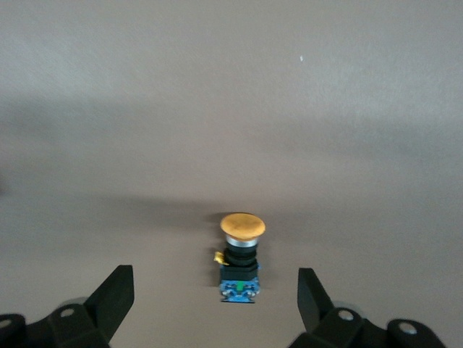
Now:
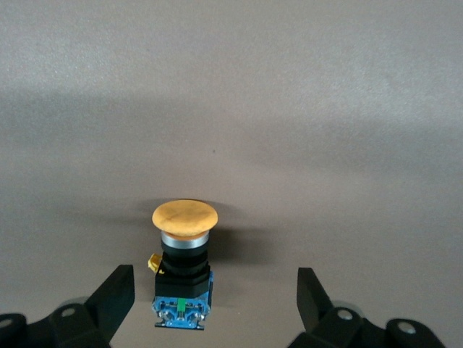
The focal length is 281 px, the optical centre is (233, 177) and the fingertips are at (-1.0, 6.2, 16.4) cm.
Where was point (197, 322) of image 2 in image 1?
[249, 298]
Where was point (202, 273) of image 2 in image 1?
[253, 264]
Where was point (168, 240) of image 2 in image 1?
[232, 241]
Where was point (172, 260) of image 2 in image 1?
[234, 255]
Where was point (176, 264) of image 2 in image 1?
[237, 258]
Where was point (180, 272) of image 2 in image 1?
[239, 263]
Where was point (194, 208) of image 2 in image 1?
[248, 219]
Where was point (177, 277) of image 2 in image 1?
[237, 267]
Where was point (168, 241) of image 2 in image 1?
[232, 241]
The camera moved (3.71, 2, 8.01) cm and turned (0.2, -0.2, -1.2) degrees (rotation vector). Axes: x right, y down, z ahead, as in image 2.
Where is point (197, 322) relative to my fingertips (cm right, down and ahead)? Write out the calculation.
Match in image 1: (249, 298)
Lens distortion: small
Without the rotation = (249, 298) rotated by (-0.2, 0.2, 1.2) degrees = (247, 300)
Parallax in x = 247 - 197 = 50 px
Pixels from centre = 247 - 233 = 14 px
Depth = (focal length * move right - pixels from centre * move ahead) / parallax = (281 * 3.71 - 14 * 8.01) / 50 = (1042.51 - 112.14) / 50 = 930.37 / 50 = 18.6 cm
Right of the camera = (x - centre x) * depth / focal length = (197 - 233) * 18.6 / 281 = -2.4 cm
Down from the camera = (y - centre y) * depth / focal length = (322 - 177) * 18.6 / 281 = 9.6 cm
From the fingertips = (right, down, depth) - fingertips = (-2.4, 9.6, 18.6) - (-1.0, 6.2, 16.4) = (-1.4, 3.4, 2.2) cm
If I closed now, would that point be between the fingertips? no
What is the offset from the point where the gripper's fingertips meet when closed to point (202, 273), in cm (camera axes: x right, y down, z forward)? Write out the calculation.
Match in image 1: (253, 264)
Lens distortion: small
Without the rotation = (253, 264) rotated by (-0.2, 0.2, 1.2) degrees = (252, 266)
Parallax in x = 252 - 202 = 50 px
Pixels from centre = 252 - 233 = 19 px
Depth = (focal length * move right - pixels from centre * move ahead) / parallax = (281 * 3.71 - 19 * 8.01) / 50 = (1042.51 - 152.19) / 50 = 890.32 / 50 = 17.8 cm
Right of the camera = (x - centre x) * depth / focal length = (202 - 233) * 17.8 / 281 = -2.0 cm
Down from the camera = (y - centre y) * depth / focal length = (273 - 177) * 17.8 / 281 = 6.1 cm
From the fingertips = (right, down, depth) - fingertips = (-2.0, 6.1, 17.8) - (-1.0, 6.2, 16.4) = (-1.0, -0.1, 1.4) cm
If I closed now, would that point be between the fingertips? maybe
